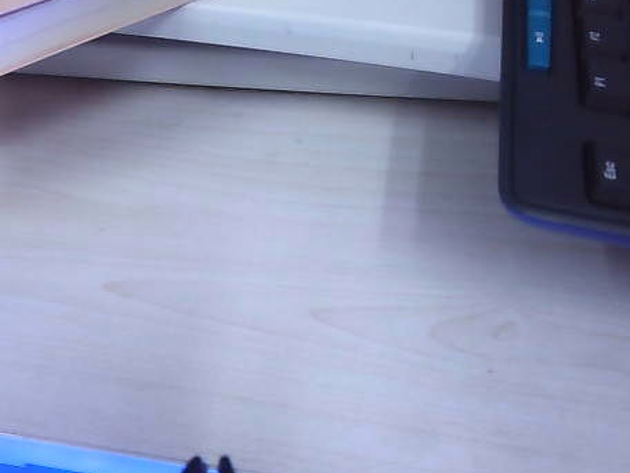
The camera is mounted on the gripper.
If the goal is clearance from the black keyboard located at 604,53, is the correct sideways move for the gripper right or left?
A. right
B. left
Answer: B
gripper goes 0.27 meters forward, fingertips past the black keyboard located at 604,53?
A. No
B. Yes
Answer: B
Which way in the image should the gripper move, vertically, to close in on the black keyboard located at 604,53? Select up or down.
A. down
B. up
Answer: B
